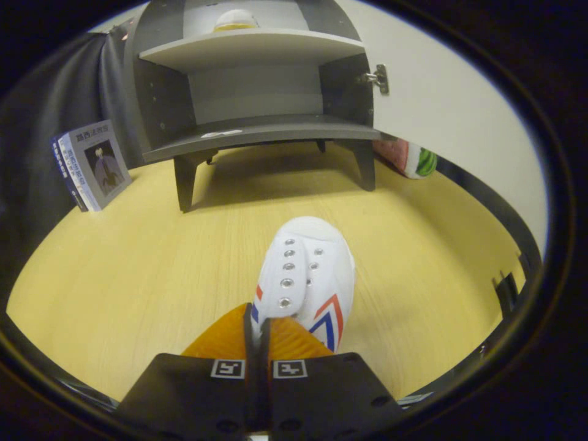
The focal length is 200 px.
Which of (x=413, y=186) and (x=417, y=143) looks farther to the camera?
(x=413, y=186)

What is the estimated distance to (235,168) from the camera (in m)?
0.447

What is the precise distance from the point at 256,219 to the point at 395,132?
0.813ft

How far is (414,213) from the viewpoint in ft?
0.972

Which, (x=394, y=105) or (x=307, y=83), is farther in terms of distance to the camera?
(x=307, y=83)

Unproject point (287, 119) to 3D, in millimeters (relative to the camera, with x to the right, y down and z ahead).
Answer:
(-4, -236, 361)

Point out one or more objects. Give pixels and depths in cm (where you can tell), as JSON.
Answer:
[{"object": "book", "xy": [92, 162]}, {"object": "shoe cabinet", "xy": [255, 92], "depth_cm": 40.7}, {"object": "wooden table", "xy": [120, 275], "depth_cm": 18.6}]

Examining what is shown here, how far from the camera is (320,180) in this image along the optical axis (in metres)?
0.380

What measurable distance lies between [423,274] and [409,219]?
0.116 meters

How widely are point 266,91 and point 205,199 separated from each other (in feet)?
1.188

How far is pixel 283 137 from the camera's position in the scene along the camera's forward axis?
25.0 centimetres

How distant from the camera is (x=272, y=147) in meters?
0.568

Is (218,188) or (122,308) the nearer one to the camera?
(122,308)

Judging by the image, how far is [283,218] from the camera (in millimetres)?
286

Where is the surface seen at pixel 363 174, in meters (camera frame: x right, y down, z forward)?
(0.128, -0.094, 0.341)

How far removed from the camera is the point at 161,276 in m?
0.195

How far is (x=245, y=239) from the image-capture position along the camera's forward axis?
0.251m

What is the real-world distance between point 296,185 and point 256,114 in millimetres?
273
